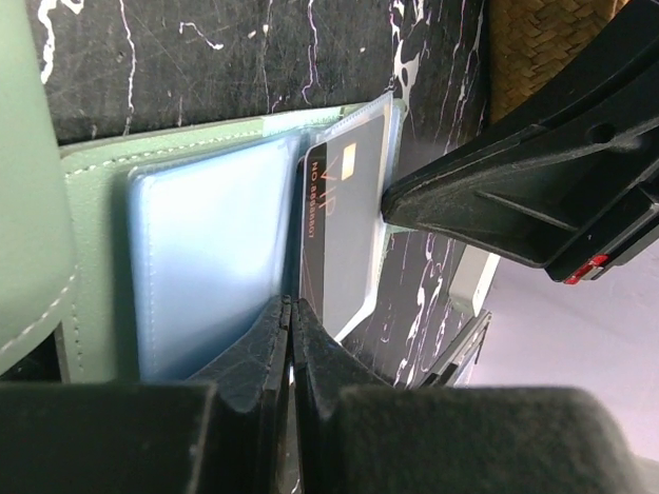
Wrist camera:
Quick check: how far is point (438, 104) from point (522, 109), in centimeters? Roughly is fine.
6 centimeters
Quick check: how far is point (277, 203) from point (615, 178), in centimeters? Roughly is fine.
14 centimeters
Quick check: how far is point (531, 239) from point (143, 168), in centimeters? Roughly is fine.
18 centimeters
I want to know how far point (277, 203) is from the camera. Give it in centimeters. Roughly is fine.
13 centimeters
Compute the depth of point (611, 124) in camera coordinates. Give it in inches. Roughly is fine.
7 inches
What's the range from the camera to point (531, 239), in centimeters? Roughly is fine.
21 centimeters
